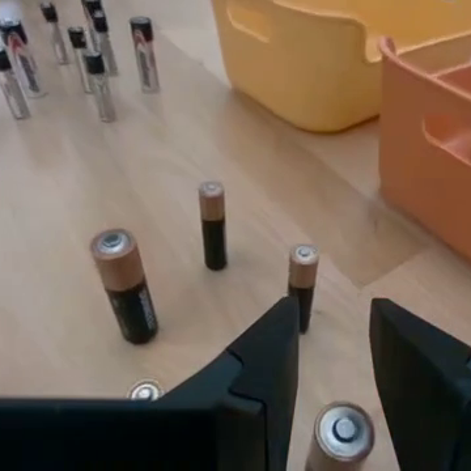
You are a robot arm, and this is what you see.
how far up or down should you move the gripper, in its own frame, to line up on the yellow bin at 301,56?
0.067 metres up.
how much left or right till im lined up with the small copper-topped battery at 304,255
0.008 metres to the left.
